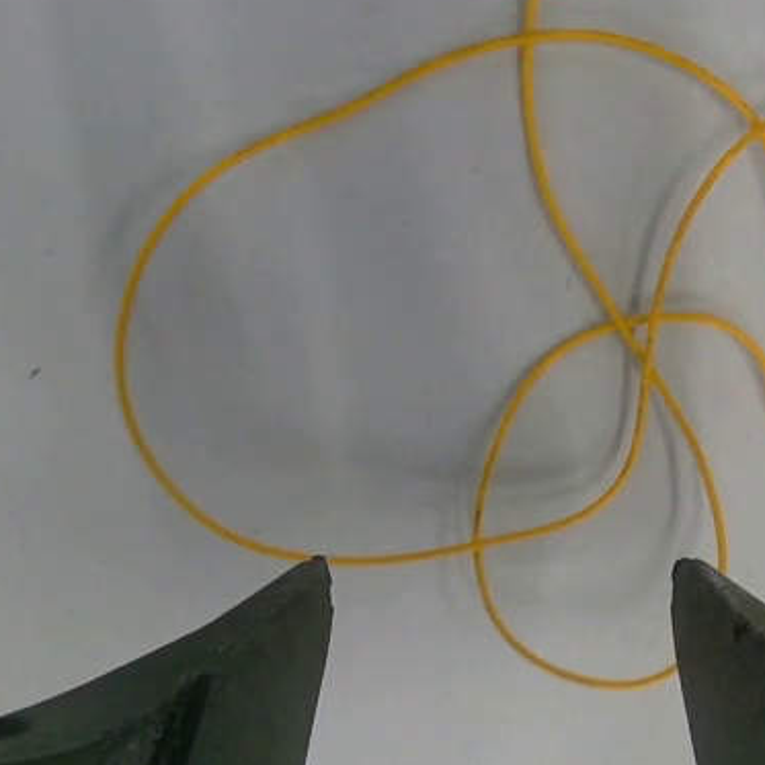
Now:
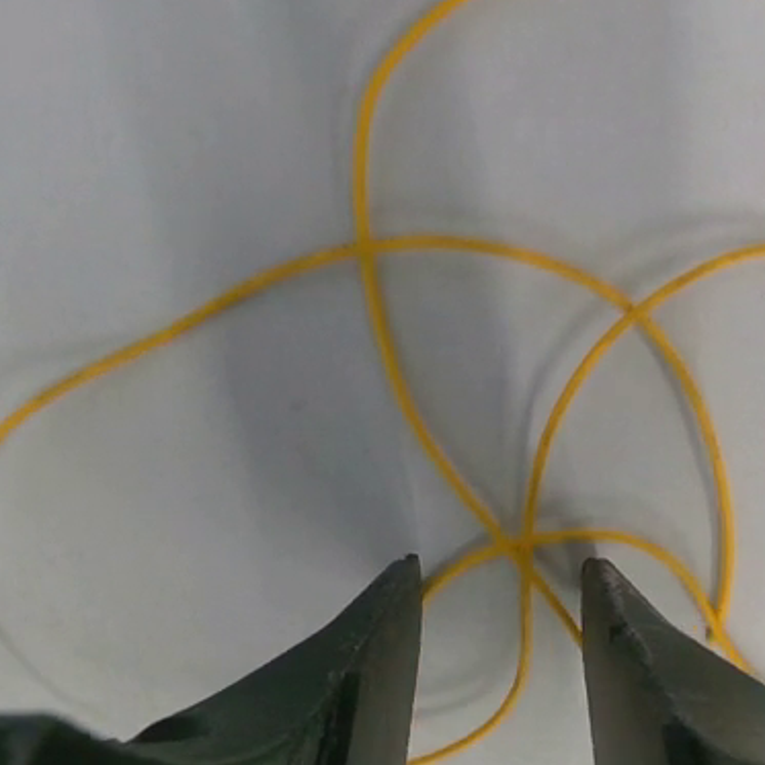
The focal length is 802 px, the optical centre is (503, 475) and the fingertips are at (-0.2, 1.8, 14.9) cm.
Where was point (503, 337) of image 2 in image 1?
[643, 136]
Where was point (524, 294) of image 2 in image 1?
[666, 97]
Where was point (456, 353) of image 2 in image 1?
[603, 148]
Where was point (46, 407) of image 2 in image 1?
[243, 164]
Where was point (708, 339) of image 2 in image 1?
out of view
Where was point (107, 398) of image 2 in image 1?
[295, 162]
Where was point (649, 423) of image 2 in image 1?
[754, 228]
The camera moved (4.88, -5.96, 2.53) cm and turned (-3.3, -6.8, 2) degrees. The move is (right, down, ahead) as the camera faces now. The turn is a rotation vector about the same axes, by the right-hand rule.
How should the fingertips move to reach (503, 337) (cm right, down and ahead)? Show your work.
Same point in image 1: (643, 136)
Lens distortion: small
Corrected for the turn = (643, 136) rotated by (3.3, 6.8, -2) degrees = (735, 63)
Parallax in y = 63 - 337 = -274 px
Pixels from centre = 63 - 475 = -412 px
Depth = (focal length * move down - pixels from centre * move ahead) / parallax = (802 * (-5.96) - (-412) * 2.53) / (-274) = (-4779.92 - (-1042.36)) / (-274) = -3737.56 / (-274) = 13.6 cm
Right of the camera = (x - centre x) * depth / focal length = (503 - 503) * 13.6 / 802 = 0.0 cm
Down from the camera = (y - centre y) * depth / focal length = (337 - 475) * 13.6 / 802 = -2.3 cm
Offset = (right, down, depth) - fingertips = (0.0, -2.3, 13.6) - (-0.2, 1.8, 14.9) = (0.2, -4.1, -1.3) cm
Would the fingertips close on that exact spot? no
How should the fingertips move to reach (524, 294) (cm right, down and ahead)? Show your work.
Same point in image 1: (666, 97)
Lens distortion: small
Corrected for the turn = (666, 97) rotated by (3.3, 6.8, -2) degrees = (760, 18)
Parallax in y = 18 - 294 = -276 px
Pixels from centre = 18 - 475 = -457 px
Depth = (focal length * move down - pixels from centre * move ahead) / parallax = (802 * (-5.96) - (-457) * 2.53) / (-276) = (-4779.92 - (-1156.21)) / (-276) = -3623.71 / (-276) = 13.1 cm
Right of the camera = (x - centre x) * depth / focal length = (524 - 503) * 13.1 / 802 = 0.3 cm
Down from the camera = (y - centre y) * depth / focal length = (294 - 475) * 13.1 / 802 = -3.0 cm
Offset = (right, down, depth) - fingertips = (0.3, -3.0, 13.1) - (-0.2, 1.8, 14.9) = (0.5, -4.8, -1.8) cm
Would the fingertips close on that exact spot? no
